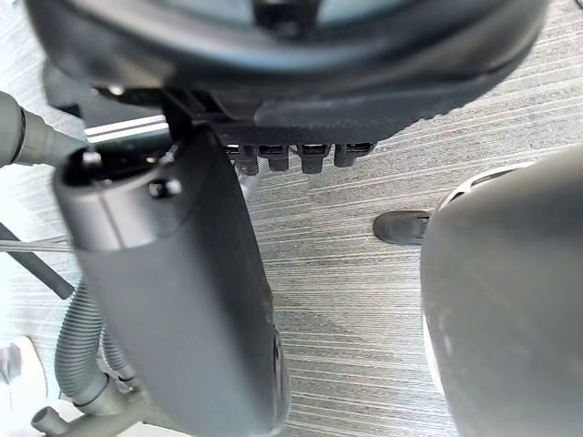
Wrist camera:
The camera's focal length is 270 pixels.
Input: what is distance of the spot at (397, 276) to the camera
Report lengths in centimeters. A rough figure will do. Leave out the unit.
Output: 55
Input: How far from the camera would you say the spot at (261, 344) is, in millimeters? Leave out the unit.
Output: 68
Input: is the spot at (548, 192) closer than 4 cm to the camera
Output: No
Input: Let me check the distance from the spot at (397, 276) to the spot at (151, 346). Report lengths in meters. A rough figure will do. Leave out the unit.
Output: 0.56
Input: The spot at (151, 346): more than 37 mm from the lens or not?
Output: Yes
